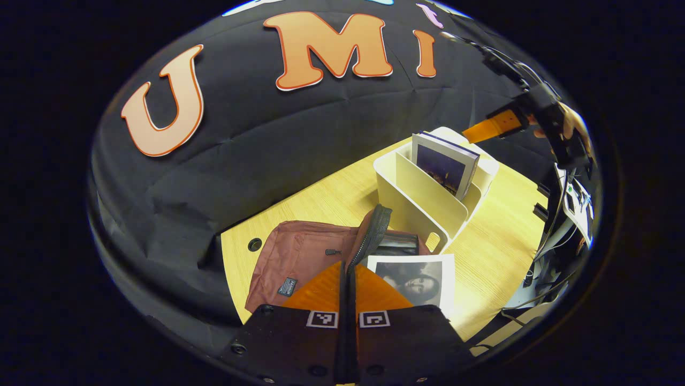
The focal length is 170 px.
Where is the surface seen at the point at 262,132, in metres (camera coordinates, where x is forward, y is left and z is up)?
(0.372, 0.197, 0.181)

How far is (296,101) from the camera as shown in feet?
1.167

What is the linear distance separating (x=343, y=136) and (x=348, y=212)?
28.0 cm

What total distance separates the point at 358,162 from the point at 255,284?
613mm

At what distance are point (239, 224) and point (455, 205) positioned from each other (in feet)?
2.233

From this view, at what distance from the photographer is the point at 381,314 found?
0.206 feet

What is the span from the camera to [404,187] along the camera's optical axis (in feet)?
1.474

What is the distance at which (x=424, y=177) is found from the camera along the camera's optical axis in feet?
1.175

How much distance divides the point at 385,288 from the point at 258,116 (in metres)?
0.433

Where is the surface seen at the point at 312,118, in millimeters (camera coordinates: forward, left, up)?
(421, 77, 242)

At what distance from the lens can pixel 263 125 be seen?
14.06 inches

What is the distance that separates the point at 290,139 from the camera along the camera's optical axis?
1.437 feet

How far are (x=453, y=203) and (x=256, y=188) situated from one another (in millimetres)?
539

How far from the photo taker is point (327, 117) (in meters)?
0.442

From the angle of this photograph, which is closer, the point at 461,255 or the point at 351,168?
the point at 461,255

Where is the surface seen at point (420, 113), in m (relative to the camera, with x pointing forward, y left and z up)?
(0.657, -0.373, 0.438)

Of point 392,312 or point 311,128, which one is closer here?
point 392,312

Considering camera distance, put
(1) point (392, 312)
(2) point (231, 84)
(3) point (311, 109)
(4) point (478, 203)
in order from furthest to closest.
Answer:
(3) point (311, 109), (4) point (478, 203), (2) point (231, 84), (1) point (392, 312)

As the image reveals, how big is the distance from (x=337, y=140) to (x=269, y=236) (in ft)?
1.280

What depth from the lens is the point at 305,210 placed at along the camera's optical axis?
0.569 metres

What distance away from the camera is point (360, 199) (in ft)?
1.856

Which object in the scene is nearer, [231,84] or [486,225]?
[231,84]

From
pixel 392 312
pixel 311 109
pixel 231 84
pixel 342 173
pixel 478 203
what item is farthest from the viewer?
pixel 342 173
